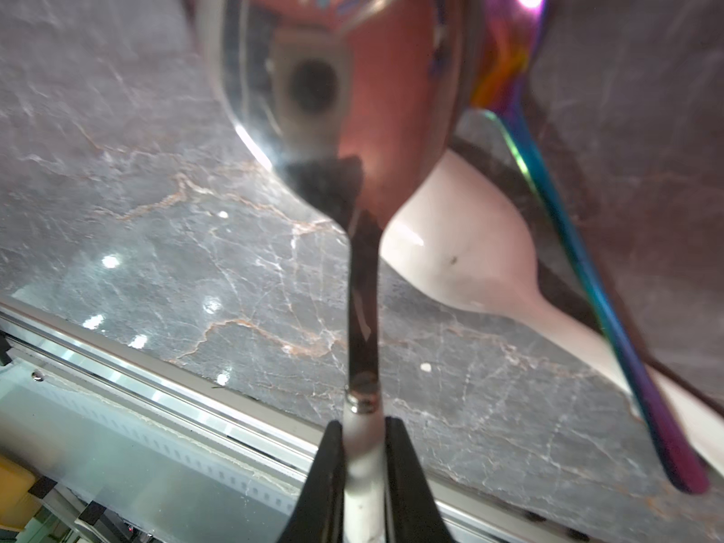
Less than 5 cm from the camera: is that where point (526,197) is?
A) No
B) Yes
A
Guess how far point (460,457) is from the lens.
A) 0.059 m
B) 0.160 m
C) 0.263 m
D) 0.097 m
B
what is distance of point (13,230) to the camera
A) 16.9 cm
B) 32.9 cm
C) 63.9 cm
A
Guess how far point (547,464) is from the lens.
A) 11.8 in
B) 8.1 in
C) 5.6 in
C
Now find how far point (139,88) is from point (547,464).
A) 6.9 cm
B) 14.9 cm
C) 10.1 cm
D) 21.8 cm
D
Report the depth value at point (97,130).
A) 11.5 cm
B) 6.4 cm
A
